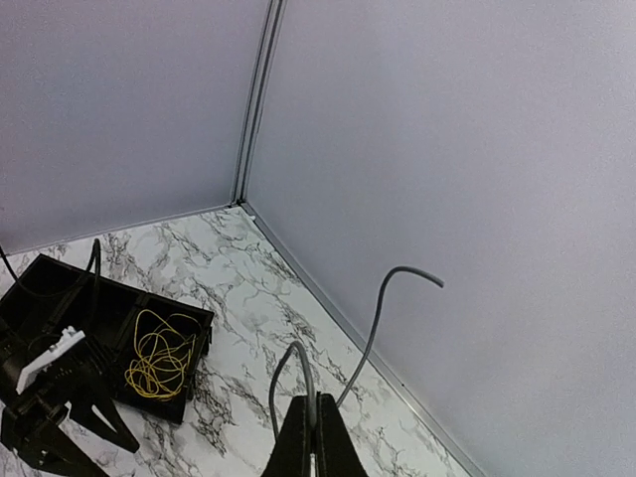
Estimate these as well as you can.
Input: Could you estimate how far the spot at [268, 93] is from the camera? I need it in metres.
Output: ~0.769 metres.
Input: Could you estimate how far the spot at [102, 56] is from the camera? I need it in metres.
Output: ~0.519 metres.
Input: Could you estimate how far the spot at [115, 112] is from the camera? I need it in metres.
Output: ~0.610 metres.
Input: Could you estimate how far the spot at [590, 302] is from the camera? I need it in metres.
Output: ~0.314 metres.
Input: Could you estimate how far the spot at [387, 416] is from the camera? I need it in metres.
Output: ~0.527 metres.
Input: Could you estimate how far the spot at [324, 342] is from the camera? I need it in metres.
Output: ~0.628 metres.
